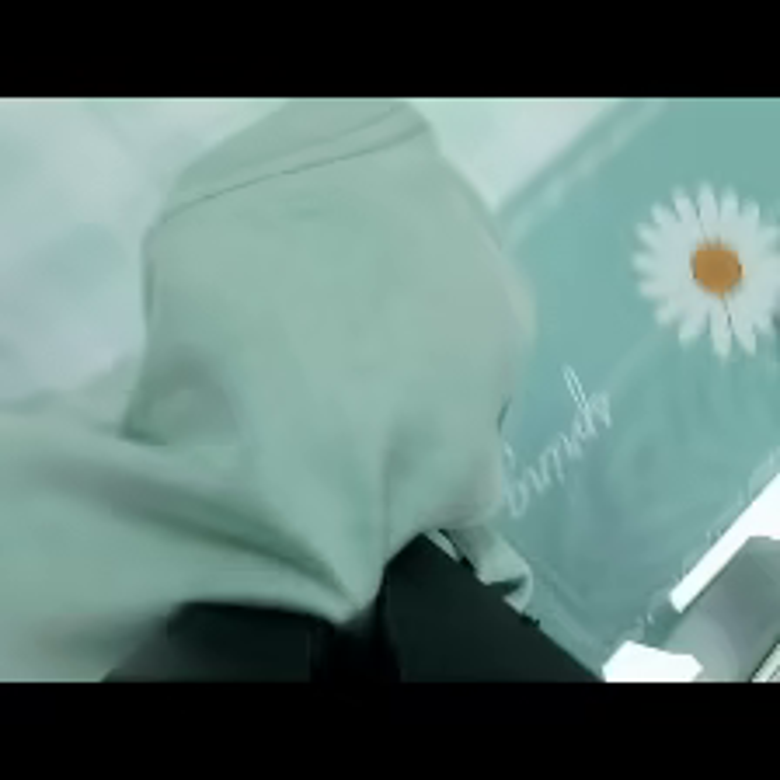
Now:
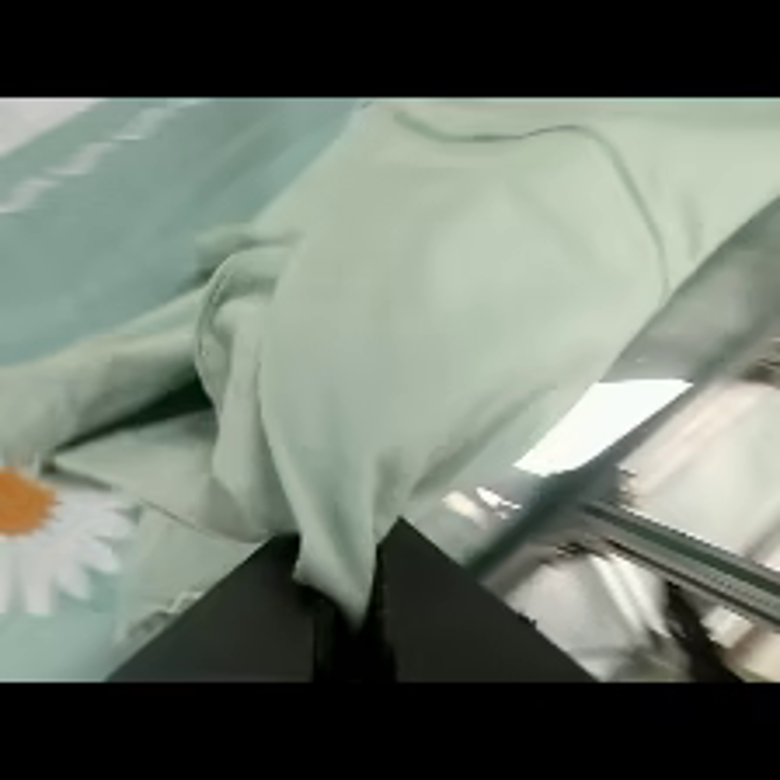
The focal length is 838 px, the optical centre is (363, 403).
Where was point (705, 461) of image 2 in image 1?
out of view
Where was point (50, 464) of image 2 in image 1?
out of view
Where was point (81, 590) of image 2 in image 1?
out of view
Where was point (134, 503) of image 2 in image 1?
out of view
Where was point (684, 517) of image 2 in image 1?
out of view
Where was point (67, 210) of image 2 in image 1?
out of view
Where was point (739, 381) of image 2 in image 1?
out of view
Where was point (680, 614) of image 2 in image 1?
out of view
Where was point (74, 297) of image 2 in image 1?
out of view
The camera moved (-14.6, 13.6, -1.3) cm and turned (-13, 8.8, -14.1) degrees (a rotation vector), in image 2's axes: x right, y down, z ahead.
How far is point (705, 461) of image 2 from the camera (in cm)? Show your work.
Same point in image 1: out of view, so can't triangulate
Depth: about 55.9 cm
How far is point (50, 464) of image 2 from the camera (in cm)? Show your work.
Same point in image 1: out of view, so can't triangulate
Depth: about 41.2 cm
